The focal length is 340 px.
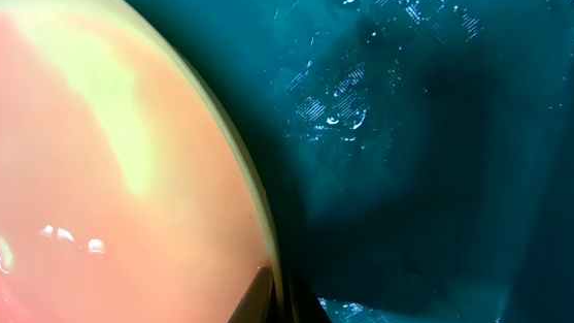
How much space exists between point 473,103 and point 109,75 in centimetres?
10.0

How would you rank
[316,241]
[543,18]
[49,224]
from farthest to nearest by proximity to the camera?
1. [49,224]
2. [316,241]
3. [543,18]

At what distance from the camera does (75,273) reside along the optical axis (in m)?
0.123

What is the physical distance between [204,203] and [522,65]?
0.087m

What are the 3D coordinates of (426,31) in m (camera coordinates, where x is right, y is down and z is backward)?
(0.031, -0.029, -0.076)

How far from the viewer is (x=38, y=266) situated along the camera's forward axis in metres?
0.127

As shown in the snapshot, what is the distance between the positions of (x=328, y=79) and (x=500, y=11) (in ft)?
0.127

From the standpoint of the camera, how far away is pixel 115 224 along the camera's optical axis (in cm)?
11.2

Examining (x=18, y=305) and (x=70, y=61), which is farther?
(x=18, y=305)

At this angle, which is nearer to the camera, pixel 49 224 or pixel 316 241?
pixel 316 241

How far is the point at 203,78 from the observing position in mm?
94

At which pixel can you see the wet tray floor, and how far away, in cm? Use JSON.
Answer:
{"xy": [417, 134], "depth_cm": 8.1}

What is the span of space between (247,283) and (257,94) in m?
0.057

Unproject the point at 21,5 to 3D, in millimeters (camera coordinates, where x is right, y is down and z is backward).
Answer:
(-83, -49, -102)

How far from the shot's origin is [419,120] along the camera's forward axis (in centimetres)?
8.0

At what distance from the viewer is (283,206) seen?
9.4cm

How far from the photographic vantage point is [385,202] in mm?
87

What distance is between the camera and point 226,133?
0.094 meters
